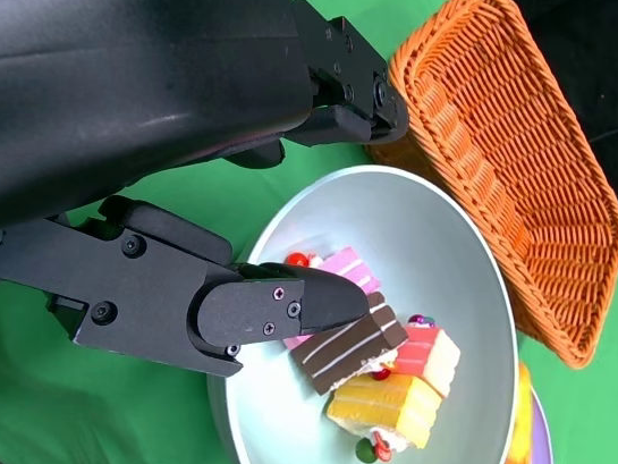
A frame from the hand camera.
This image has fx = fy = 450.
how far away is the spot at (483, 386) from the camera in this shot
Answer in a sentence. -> The distance between the lens and the spot at (483, 386) is 29.1 cm.
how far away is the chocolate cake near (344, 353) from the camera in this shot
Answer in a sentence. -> The distance between the lens and the chocolate cake near (344, 353) is 25.7 cm.
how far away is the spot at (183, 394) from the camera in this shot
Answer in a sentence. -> The distance between the lens and the spot at (183, 394) is 26.1 cm.
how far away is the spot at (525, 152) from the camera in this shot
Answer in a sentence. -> The distance between the lens and the spot at (525, 152) is 45.4 cm.
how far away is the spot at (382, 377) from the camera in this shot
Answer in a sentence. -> The distance between the lens and the spot at (382, 377) is 25.7 cm.
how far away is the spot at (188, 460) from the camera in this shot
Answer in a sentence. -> The distance between the lens and the spot at (188, 460) is 25.7 cm.
